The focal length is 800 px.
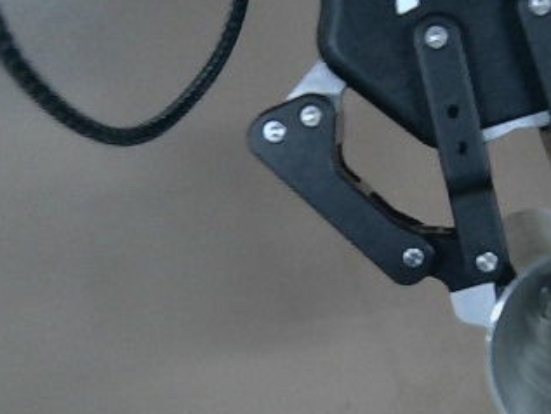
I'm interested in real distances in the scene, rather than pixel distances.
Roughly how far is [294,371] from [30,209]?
17.2 cm

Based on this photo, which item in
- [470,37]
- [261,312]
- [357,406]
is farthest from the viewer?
[261,312]

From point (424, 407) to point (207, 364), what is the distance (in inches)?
4.32

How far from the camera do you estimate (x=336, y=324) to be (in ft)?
1.286

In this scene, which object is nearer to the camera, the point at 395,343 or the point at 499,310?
the point at 499,310

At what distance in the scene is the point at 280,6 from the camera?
1.522ft

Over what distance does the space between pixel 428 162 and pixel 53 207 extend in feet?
0.663

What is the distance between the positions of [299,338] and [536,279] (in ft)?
0.734

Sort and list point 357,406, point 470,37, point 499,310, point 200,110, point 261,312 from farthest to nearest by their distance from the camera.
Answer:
1. point 200,110
2. point 261,312
3. point 357,406
4. point 470,37
5. point 499,310

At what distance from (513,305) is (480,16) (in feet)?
0.235

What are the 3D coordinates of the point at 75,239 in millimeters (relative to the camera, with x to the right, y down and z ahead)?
(-105, 18, 441)

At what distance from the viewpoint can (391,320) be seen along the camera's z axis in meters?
0.386

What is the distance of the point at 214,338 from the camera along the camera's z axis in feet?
1.325

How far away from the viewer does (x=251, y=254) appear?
41.5cm

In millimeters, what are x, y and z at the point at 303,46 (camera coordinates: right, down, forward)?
(16, -88, 452)

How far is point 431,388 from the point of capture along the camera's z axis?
370mm

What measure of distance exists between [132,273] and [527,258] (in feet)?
0.848

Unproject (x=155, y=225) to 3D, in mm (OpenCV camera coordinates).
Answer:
(-62, 10, 433)

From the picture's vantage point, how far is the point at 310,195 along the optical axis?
204 mm

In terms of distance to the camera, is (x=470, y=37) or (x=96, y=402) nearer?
(x=470, y=37)

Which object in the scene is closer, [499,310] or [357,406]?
[499,310]

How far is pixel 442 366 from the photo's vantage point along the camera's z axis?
373mm

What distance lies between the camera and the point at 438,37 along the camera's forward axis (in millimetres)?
191
